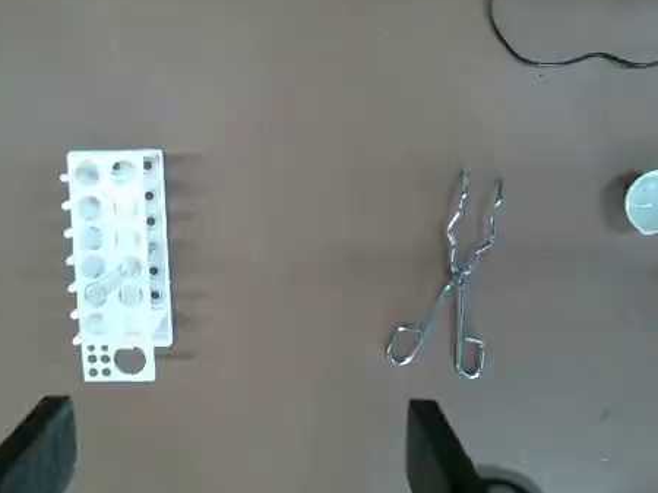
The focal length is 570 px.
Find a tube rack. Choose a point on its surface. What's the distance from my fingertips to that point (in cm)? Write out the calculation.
Where the fingertips would meet: at (244, 407), depth ≈ 15.6 cm
Tube rack: at (114, 266), depth ≈ 53.9 cm
Forward = object depth - fingertip depth = 53.9 - 15.6 = 38.3 cm
Right of the fingertips ≈ -14.3 cm
Down from the fingertips ≈ -0.9 cm
Distance = √(forward² + right² + down²) = √(38.3² + (-14.3)² + (-0.9)²) = 40.9 cm
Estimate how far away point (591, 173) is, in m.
0.610
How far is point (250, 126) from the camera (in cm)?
60.6
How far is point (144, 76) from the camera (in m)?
0.599
